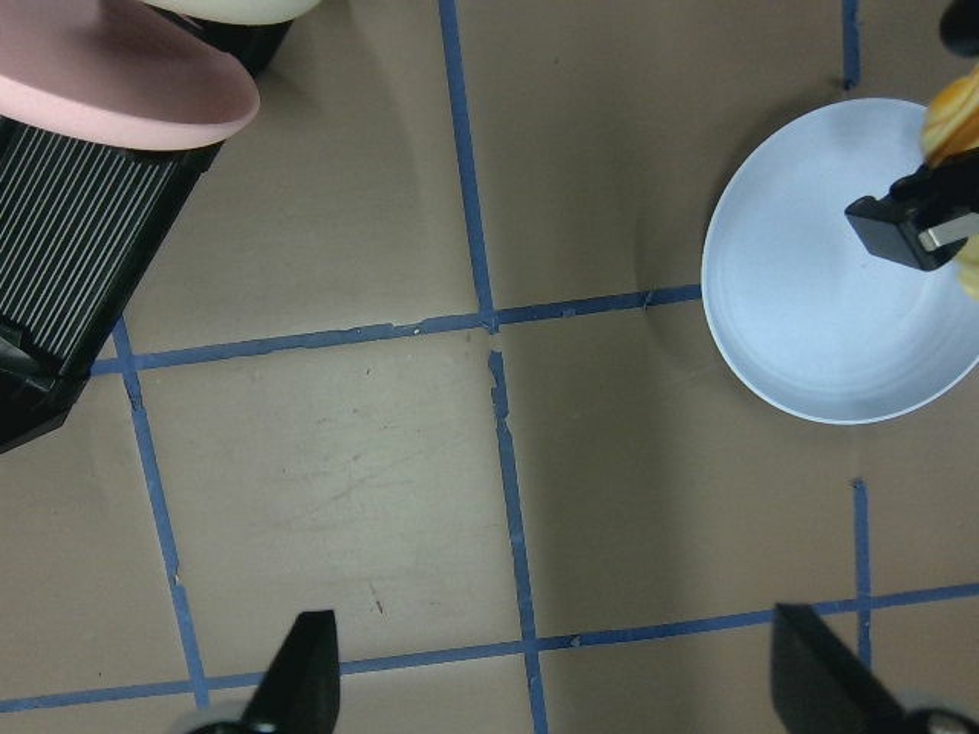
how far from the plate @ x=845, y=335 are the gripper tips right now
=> 384 mm.
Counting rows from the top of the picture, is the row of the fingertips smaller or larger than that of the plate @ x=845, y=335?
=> Larger.
